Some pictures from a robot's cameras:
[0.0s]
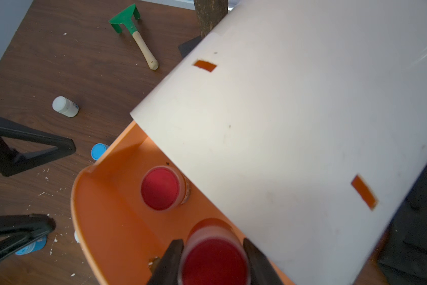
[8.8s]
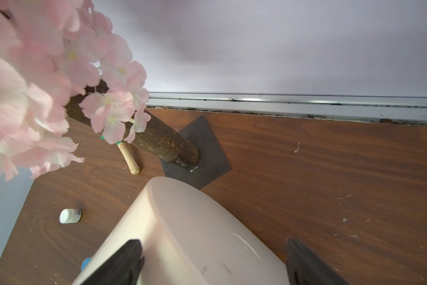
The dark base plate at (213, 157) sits 10.8 in from the gripper's fingertips.
